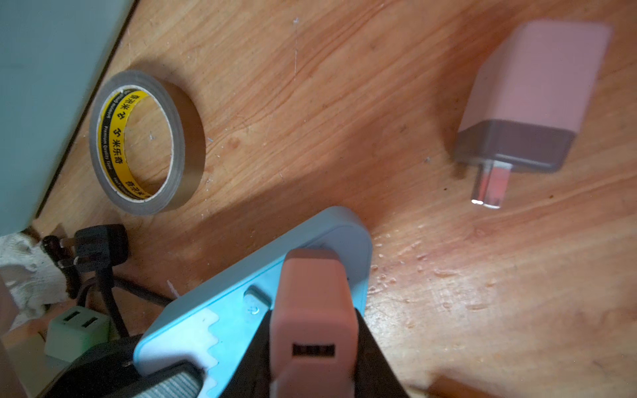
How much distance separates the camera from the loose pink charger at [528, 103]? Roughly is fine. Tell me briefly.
It's roughly 76 millimetres from the lens.
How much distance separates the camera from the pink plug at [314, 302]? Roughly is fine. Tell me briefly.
It's roughly 72 millimetres from the lens.
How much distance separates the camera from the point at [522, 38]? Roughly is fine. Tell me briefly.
It's roughly 76 millimetres from the lens.
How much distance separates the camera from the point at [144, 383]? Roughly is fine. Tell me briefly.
It's roughly 108 millimetres from the lens.
